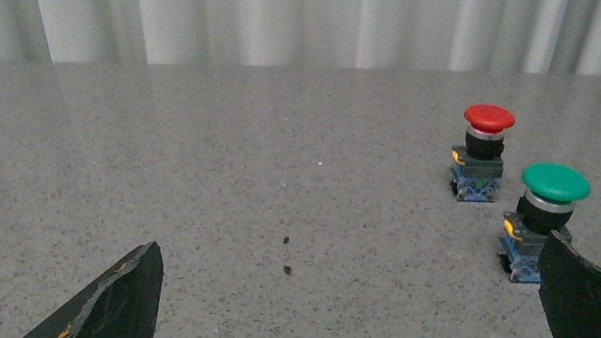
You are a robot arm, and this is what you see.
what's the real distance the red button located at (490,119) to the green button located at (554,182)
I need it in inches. 3.6 inches.
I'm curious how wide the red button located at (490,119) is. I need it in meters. 0.036 meters.
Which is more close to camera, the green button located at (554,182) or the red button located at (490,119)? The green button.
